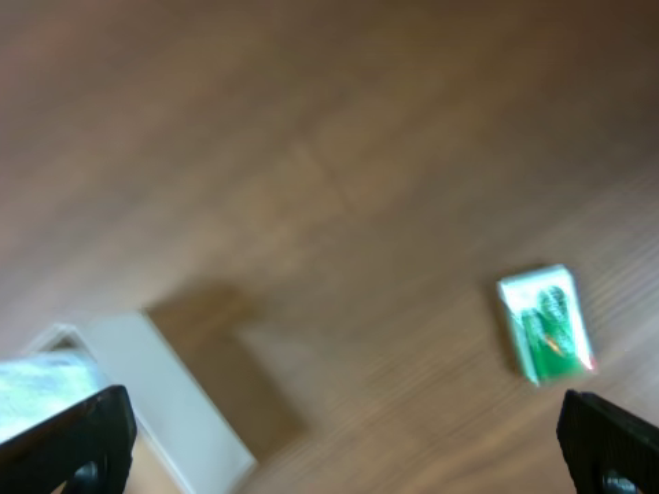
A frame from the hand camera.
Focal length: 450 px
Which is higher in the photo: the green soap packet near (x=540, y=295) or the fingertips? the green soap packet near (x=540, y=295)
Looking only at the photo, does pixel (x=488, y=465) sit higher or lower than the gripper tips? lower
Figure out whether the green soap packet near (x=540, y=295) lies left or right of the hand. right
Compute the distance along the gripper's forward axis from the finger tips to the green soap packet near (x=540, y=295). approx. 265 millimetres
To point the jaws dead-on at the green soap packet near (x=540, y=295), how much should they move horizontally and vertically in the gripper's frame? right: 159 millimetres, down: 130 millimetres
